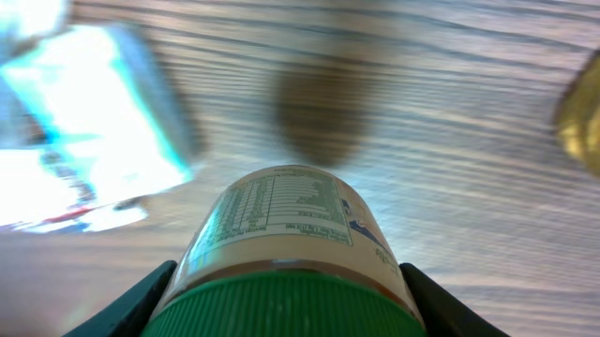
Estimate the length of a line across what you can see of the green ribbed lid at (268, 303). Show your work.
True span ≈ 4.8 cm
Opposite edges: (170, 303), (396, 303)
Apparent span = 396 - 170 = 226 px
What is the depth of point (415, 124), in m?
0.141
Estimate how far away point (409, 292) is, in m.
0.076
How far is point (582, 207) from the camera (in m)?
0.146
